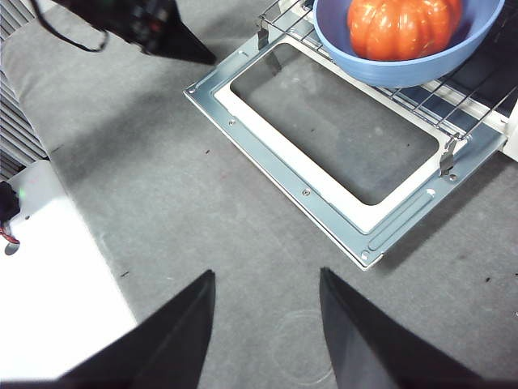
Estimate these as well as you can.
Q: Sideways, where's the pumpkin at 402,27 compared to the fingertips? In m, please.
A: right 0.099m
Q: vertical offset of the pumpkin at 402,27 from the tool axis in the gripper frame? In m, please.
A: up 0.088m
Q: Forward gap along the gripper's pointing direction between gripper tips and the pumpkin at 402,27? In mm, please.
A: 187mm
